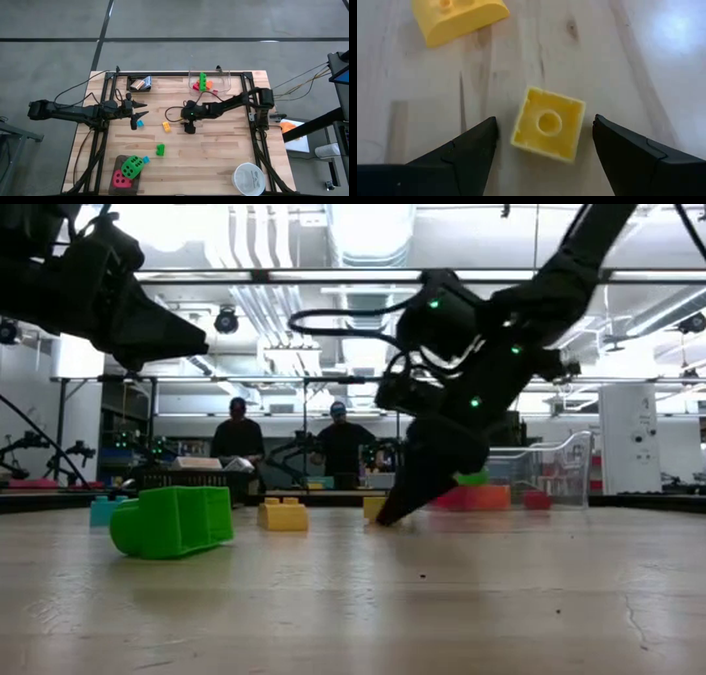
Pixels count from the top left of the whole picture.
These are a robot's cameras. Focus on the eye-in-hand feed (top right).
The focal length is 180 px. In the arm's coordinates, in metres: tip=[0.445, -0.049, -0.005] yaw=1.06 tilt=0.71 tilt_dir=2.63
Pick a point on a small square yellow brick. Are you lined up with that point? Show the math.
Small square yellow brick: pixel (548, 124)
Going straight down, the gripper lands at: (547, 126)
Gap right in the image ≈ -0.002 m
Gap up in the image ≈ -0.001 m
Image right, in the arm's axes = (cos(yaw), sin(yaw)) = (cos(1.06), sin(1.06)) = (0.489, 0.872)
Image up, in the arm's axes = (-sin(yaw), cos(yaw)) = (-0.872, 0.489)
Move = gap right × image right + gap up × image up = -0.002 × (0.489, 0.872) + (-0.001) × (-0.872, 0.489) = (0.000, -0.002) m
New position = tip + move = (0.445, -0.049) + (0.000, -0.002) = (0.445, -0.051) m
Length of the move = √(0.000² + (-0.002)²) = 0.002 m
Lined up (within 0.02 m)? 0.002 < 0.02, so yes
